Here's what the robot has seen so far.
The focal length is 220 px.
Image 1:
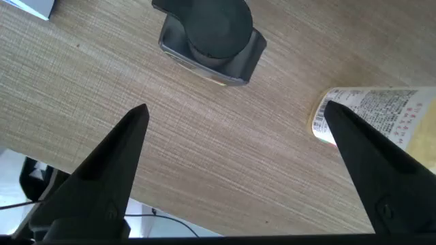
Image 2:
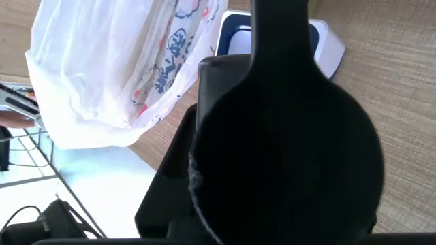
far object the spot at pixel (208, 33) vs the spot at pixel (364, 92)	the spot at pixel (208, 33)
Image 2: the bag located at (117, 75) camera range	37.3 cm
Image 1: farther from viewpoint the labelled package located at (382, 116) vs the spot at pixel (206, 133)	the spot at pixel (206, 133)
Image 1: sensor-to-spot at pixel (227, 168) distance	25.0 cm
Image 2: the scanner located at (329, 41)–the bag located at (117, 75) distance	33.1 cm
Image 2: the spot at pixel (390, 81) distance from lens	17.6 cm
